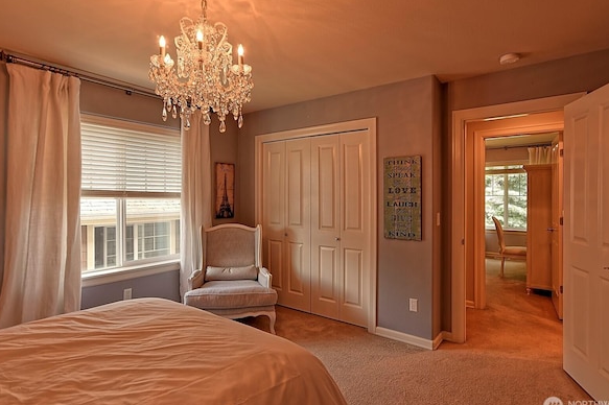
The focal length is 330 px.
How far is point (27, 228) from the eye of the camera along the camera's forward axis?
8.39ft

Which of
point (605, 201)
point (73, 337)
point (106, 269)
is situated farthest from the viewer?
point (106, 269)

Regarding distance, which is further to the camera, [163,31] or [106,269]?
[106,269]

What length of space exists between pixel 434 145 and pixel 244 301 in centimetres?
228

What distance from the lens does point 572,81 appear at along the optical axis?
258cm

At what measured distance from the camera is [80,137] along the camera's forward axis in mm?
2884

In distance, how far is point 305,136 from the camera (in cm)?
384

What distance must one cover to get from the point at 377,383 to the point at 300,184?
2.23 metres

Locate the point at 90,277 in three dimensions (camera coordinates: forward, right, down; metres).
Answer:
(3.00, -1.94, 0.67)

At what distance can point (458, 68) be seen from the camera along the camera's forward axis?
283 cm

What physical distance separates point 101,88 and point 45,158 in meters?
0.87

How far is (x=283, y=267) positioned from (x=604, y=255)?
118 inches

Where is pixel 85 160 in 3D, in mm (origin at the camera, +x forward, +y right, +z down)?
(3031, -2013, -389)

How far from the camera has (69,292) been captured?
2.75m

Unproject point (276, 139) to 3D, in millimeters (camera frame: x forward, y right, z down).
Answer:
(4095, -350, -786)

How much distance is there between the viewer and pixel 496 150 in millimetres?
7287

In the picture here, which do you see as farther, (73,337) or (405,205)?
(405,205)

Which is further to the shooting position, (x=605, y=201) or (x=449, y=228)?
(x=449, y=228)

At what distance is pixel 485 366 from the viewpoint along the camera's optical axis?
263 centimetres

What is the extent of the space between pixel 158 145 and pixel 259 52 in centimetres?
173

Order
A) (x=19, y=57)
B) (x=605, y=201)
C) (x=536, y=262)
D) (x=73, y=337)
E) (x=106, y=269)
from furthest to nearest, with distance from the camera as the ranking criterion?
(x=536, y=262) > (x=106, y=269) > (x=19, y=57) > (x=605, y=201) > (x=73, y=337)

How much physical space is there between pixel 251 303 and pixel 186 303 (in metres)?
0.61

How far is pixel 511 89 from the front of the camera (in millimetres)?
2839
